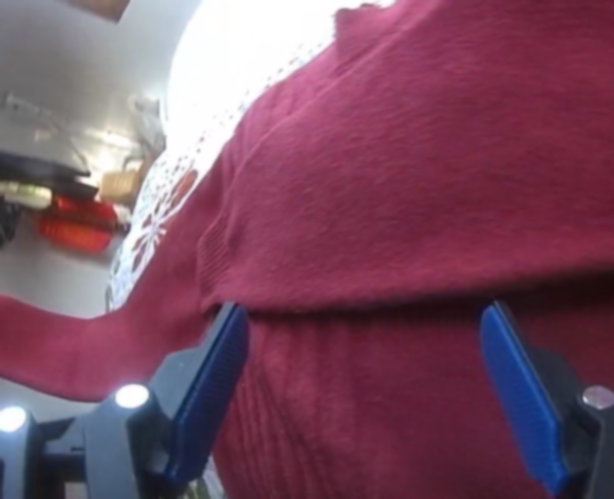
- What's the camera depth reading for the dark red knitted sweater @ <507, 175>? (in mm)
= 166
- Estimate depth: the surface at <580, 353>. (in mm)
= 139
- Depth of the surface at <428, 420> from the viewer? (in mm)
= 184
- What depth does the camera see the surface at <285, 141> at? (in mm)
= 277
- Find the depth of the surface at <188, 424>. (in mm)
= 84
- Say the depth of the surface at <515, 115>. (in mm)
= 164
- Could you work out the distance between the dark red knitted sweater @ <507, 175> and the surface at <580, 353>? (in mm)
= 79
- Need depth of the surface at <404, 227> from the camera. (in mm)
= 200
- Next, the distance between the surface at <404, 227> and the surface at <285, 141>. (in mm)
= 114
